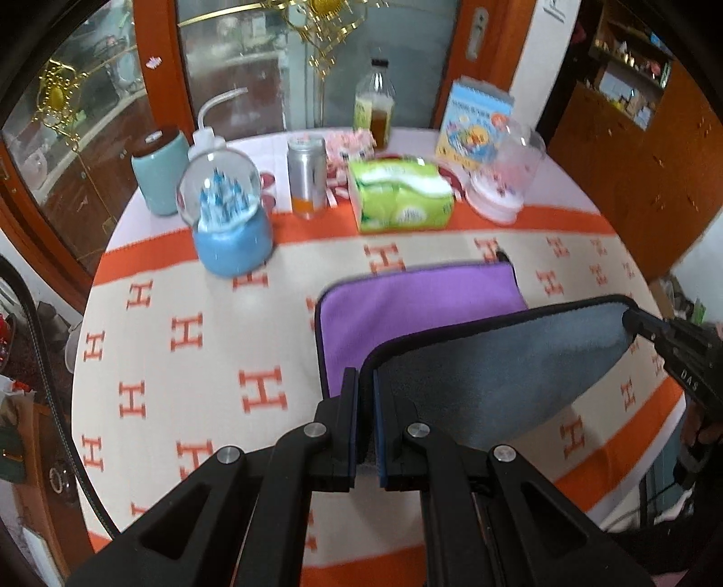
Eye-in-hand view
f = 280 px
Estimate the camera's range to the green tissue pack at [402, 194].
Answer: 33.8 centimetres.
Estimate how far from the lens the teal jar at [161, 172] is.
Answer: 30.8 centimetres.
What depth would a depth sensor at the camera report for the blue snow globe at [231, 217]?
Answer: 27.5 centimetres.
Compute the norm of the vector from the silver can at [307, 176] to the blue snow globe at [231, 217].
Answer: 12.0 centimetres.
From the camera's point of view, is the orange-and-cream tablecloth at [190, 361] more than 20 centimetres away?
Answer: Yes.
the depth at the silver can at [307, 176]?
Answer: 33.5 centimetres.
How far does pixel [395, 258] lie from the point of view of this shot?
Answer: 36.3 centimetres.
